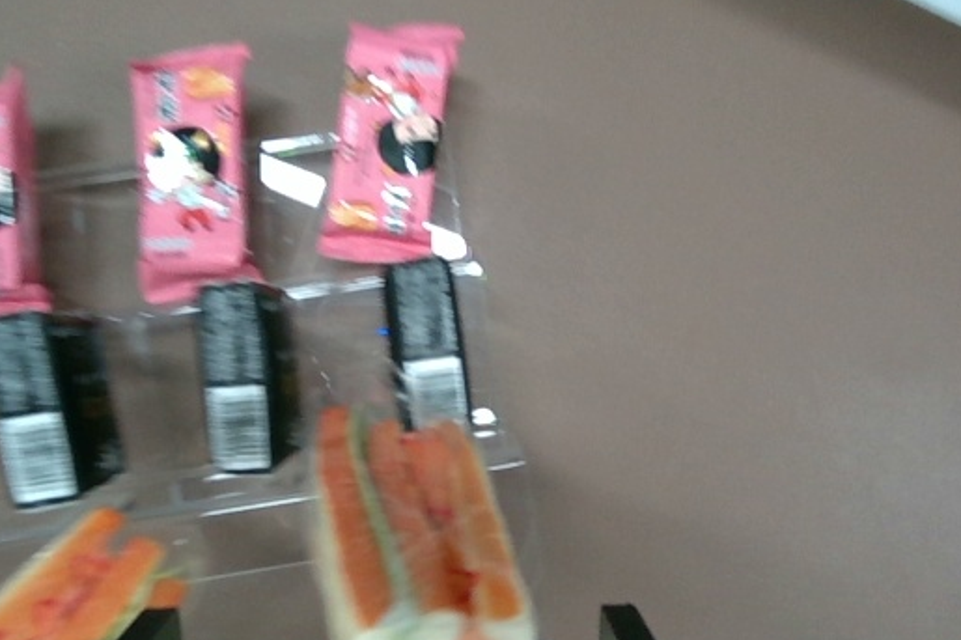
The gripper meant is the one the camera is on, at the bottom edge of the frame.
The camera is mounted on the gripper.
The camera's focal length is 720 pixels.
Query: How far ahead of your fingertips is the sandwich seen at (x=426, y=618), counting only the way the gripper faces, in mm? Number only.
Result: 8
